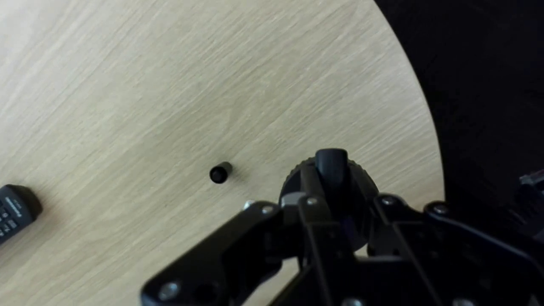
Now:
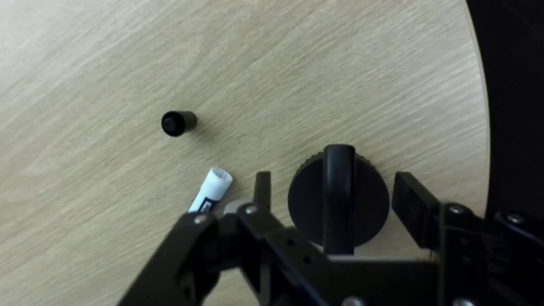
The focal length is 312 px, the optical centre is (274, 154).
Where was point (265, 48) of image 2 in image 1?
[278, 113]
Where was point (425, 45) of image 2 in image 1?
[389, 103]
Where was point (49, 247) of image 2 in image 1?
[125, 272]
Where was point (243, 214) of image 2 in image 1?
on the gripper
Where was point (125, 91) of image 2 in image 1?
[176, 151]
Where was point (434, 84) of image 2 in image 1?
[399, 128]
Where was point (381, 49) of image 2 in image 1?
[360, 108]
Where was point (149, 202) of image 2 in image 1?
[201, 230]
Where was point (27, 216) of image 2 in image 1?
[106, 250]
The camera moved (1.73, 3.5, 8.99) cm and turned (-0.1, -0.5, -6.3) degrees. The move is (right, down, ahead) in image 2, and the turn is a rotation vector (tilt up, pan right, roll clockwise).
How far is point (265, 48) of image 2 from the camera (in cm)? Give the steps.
In image 1: (278, 113)
Lens distortion: small
With the camera's turn undone = (278, 113) rotated by (0.1, 0.5, 6.3) degrees = (285, 113)
Shift in y = 113 - 48 = 65 px
Pixels from centre = 113 - 154 = -41 px
Depth = (focal length · move down - pixels from centre · move ahead) / shift = (312 · 3.5 - (-41) · 8.99) / 65 = (1092 - (-368.59)) / 65 = 1460.59 / 65 = 22.5 cm
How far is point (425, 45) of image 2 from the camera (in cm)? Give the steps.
In image 1: (389, 103)
Lens distortion: small
With the camera's turn undone = (389, 103) rotated by (0.1, 0.5, 6.3) degrees = (397, 115)
Shift in y = 115 - 45 = 70 px
Pixels from centre = 115 - 154 = -39 px
Depth = (focal length · move down - pixels from centre · move ahead) / shift = (312 · 3.5 - (-39) · 8.99) / 70 = (1092 - (-350.61)) / 70 = 1442.61 / 70 = 20.6 cm
